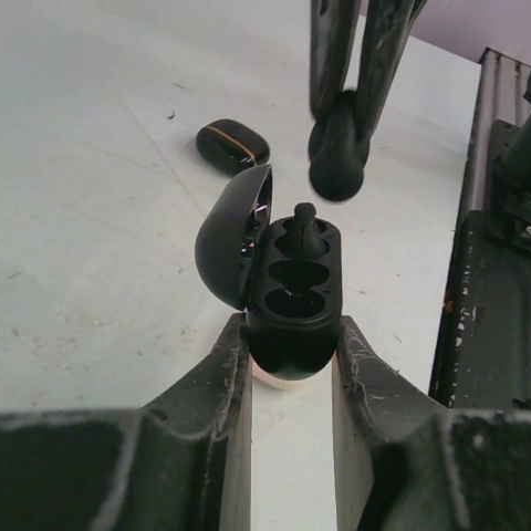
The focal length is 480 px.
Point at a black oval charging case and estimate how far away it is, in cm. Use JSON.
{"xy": [267, 264], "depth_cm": 12.7}
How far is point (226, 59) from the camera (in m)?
0.473
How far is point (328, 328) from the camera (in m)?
0.113
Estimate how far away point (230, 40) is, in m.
0.500
